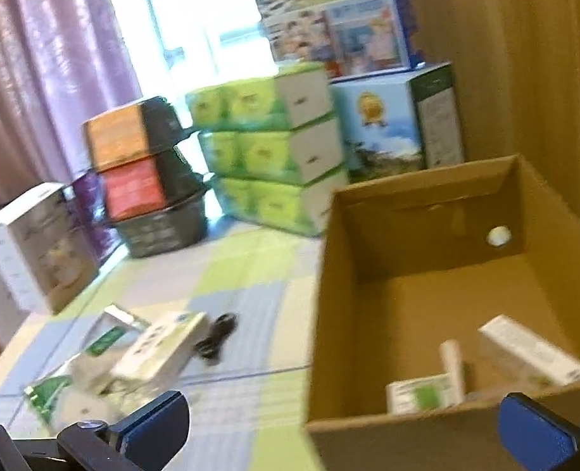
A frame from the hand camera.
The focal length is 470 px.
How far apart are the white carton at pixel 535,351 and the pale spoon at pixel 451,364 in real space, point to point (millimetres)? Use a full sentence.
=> From the white carton at pixel 535,351 to the pale spoon at pixel 451,364 it is 73 millimetres.
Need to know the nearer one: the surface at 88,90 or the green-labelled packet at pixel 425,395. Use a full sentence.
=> Looking at the surface at 88,90 and the green-labelled packet at pixel 425,395, the camera sits closer to the green-labelled packet at pixel 425,395.
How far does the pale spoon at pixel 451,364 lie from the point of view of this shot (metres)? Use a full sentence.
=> The pale spoon at pixel 451,364 has a depth from the camera of 0.371 metres.
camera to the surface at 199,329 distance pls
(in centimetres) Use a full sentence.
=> The distance from the camera to the surface at 199,329 is 56.7 centimetres.
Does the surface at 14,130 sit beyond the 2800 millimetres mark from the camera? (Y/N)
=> N
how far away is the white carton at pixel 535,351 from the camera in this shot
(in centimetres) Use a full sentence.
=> The camera is separated from the white carton at pixel 535,351 by 34.4 centimetres.
